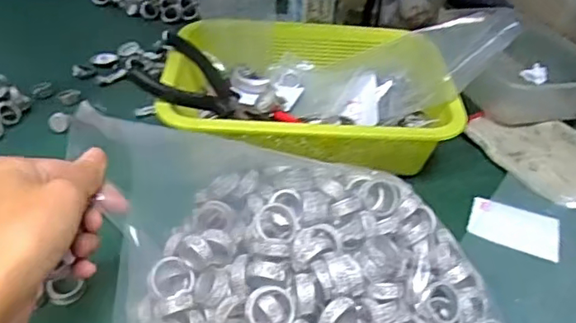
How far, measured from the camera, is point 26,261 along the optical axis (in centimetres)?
24.4

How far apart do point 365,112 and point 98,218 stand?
28.8 centimetres

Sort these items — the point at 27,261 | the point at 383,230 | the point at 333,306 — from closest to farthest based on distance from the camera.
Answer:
the point at 27,261 < the point at 333,306 < the point at 383,230

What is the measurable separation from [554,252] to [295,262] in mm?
264

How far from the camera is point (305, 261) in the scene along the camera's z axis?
31.9 cm

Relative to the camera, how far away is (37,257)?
25.0cm

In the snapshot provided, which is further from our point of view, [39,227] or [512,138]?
[512,138]

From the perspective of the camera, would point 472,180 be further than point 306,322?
Yes

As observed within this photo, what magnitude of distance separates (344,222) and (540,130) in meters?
0.346

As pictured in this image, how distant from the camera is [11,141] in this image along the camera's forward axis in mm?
545

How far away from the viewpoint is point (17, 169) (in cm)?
28.3

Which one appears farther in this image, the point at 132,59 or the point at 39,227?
the point at 132,59

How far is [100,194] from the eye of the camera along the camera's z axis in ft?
1.048

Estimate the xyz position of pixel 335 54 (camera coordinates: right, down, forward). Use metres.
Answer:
(0.053, -0.118, 0.623)

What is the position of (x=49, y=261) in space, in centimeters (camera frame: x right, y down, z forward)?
(-10.9, 4.6, 25.8)

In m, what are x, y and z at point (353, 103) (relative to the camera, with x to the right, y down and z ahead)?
(0.062, -0.055, 0.535)

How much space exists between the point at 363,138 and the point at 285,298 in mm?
224

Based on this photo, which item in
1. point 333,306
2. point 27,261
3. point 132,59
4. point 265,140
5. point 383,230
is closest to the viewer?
point 27,261

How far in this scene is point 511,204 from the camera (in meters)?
0.510

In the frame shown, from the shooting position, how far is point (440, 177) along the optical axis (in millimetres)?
539

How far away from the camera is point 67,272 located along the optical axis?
304mm

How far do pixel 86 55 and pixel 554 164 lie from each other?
21.26 inches

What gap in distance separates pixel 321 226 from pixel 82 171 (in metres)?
0.141
